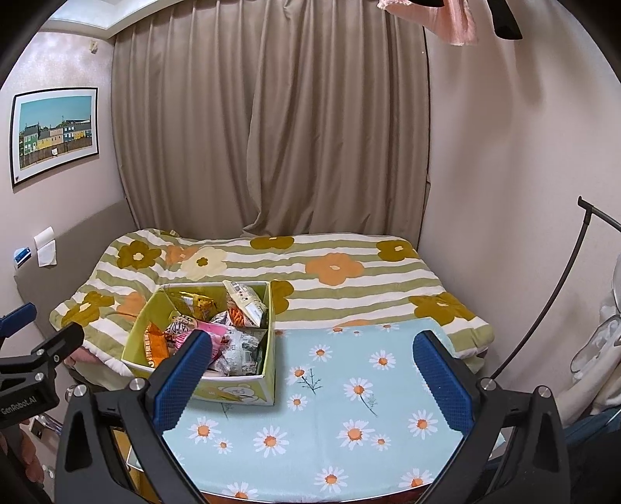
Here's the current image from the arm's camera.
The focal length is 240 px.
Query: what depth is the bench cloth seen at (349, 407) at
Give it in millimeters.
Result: Depth: 398mm.
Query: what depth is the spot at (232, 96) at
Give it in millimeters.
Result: Depth: 1139mm.
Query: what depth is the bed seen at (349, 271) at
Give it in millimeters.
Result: Depth: 1154mm.
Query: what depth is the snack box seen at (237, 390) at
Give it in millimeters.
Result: Depth: 354mm.
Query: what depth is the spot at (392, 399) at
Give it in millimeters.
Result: Depth: 404mm.
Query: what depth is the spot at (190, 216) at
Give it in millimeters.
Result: Depth: 1577mm.
